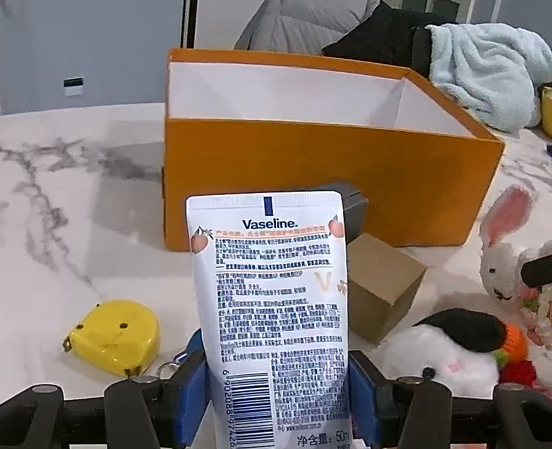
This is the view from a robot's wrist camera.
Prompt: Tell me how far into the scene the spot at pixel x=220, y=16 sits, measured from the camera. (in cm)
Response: The distance from the camera to the spot at pixel x=220, y=16 is 185.5 cm.

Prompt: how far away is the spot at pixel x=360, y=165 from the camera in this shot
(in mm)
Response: The spot at pixel x=360, y=165 lies at roughly 359 mm from the camera.

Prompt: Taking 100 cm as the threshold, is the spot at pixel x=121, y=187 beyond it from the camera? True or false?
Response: false

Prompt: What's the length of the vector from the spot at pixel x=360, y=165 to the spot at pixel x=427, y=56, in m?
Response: The vector from the spot at pixel x=360, y=165 to the spot at pixel x=427, y=56 has a length of 0.599 m.

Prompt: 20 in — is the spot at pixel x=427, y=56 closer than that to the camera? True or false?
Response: false

